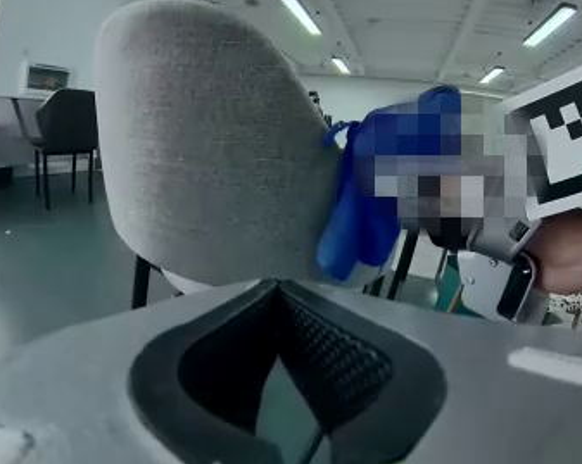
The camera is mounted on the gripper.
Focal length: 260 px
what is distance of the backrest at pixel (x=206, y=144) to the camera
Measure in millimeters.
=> 191
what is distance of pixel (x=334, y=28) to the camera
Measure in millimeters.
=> 3261
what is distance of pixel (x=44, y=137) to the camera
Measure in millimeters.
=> 1143
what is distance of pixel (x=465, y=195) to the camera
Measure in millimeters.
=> 159
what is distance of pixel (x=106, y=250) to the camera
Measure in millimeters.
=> 1237
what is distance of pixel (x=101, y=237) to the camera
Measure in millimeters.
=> 1345
